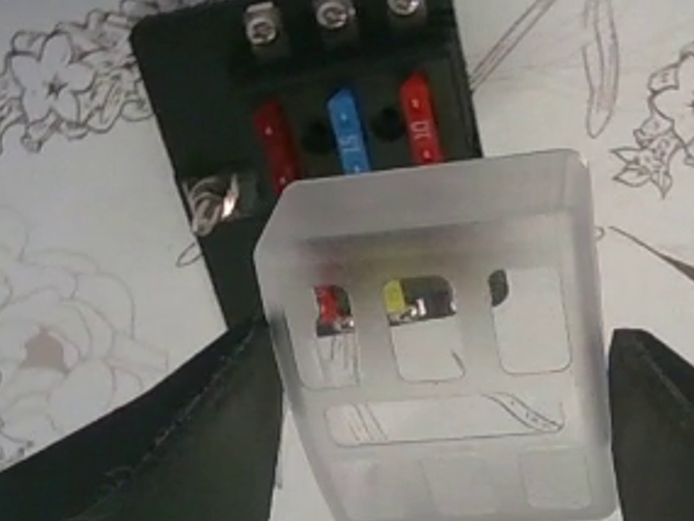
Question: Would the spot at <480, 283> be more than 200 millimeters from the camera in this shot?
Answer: no

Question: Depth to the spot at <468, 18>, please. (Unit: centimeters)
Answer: 20.7

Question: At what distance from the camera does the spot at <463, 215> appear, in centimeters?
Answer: 13.6

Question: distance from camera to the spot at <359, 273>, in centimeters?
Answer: 14.1

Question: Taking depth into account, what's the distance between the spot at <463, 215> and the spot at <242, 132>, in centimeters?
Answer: 9.3

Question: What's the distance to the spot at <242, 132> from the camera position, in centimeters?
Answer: 21.7

